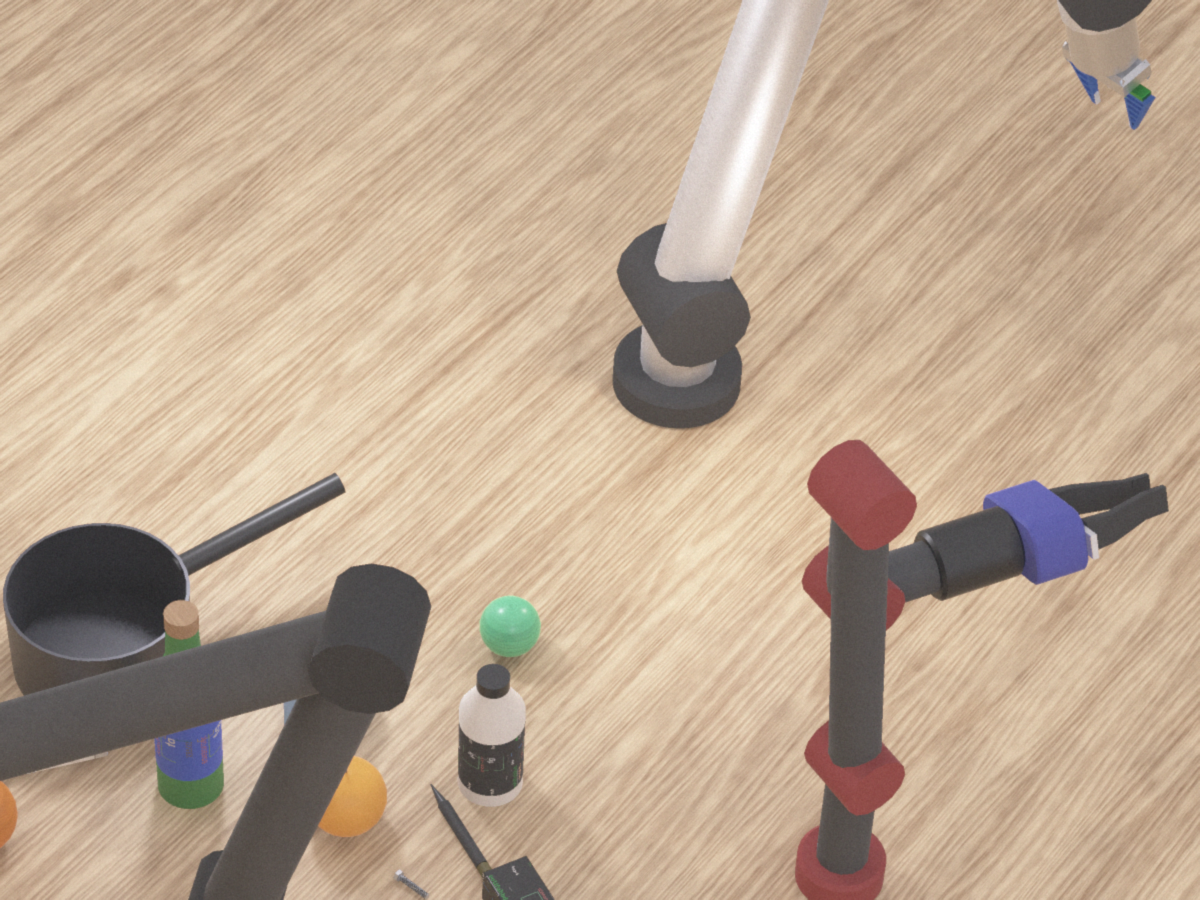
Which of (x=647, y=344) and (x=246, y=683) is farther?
(x=647, y=344)

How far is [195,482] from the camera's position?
3.74 m

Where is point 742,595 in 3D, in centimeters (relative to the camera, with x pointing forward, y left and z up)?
(366.4, -13.6, -13.9)

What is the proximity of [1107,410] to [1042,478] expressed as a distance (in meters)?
0.12

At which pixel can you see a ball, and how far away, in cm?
(510, 626), 355.8 cm

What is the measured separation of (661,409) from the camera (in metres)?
3.79

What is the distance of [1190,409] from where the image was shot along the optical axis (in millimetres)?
3864

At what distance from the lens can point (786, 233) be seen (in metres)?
4.02

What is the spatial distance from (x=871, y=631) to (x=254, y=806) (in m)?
0.53

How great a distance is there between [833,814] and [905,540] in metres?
0.46

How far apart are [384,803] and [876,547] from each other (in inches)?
23.75

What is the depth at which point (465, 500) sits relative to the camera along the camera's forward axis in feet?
12.26

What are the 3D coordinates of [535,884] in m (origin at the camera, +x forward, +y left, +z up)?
(3.365, 0.056, -0.380)

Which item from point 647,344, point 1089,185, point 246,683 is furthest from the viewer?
point 1089,185

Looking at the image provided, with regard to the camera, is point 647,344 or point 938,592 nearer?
point 938,592

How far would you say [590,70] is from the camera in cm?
419.2

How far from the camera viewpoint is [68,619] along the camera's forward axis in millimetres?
3604

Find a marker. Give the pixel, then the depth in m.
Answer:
(461, 833), 3.436 m

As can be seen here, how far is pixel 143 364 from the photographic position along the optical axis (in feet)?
12.63
